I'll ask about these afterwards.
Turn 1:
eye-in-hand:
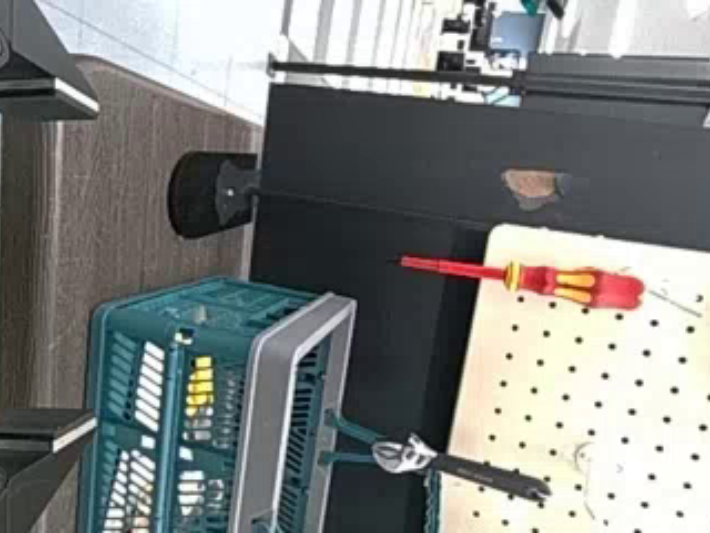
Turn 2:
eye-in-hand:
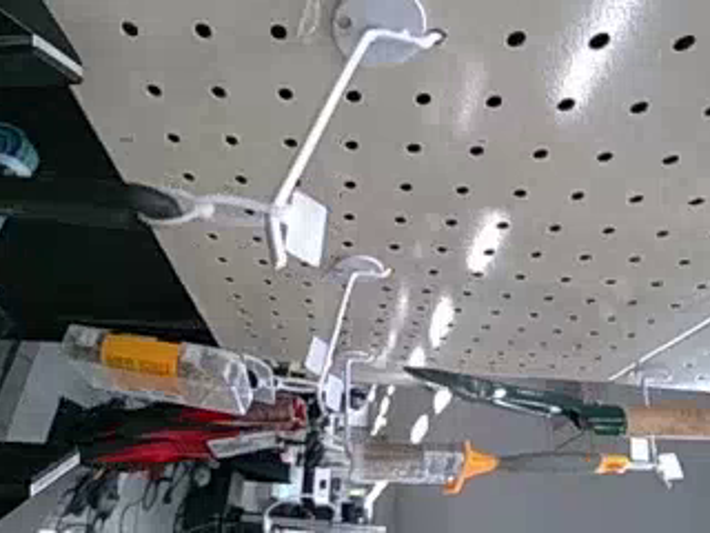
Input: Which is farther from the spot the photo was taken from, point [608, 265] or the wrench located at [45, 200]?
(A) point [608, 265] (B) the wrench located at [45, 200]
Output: A
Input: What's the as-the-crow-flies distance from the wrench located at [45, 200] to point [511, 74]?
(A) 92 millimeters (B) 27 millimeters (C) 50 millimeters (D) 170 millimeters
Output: D
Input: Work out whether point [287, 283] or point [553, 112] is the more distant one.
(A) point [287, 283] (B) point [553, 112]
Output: A
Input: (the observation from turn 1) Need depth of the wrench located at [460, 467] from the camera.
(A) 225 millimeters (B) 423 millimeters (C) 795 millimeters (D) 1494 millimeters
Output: B
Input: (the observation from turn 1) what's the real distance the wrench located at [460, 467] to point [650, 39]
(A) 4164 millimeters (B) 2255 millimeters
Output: A
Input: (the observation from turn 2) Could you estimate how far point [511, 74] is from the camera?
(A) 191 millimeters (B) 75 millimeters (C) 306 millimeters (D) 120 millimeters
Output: A
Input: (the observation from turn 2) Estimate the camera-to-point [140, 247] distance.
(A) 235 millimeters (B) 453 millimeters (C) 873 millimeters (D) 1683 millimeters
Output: B
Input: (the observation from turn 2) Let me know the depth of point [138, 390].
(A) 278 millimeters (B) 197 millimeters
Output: A
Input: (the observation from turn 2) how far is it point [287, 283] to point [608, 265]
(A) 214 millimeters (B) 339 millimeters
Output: A
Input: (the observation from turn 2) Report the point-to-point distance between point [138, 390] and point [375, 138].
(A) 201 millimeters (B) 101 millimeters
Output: A
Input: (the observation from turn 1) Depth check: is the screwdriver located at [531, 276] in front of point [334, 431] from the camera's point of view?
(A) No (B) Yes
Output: B
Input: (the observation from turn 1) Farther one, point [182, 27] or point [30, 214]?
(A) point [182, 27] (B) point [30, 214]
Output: A
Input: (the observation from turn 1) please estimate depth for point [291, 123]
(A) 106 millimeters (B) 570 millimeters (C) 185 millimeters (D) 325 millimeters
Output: B
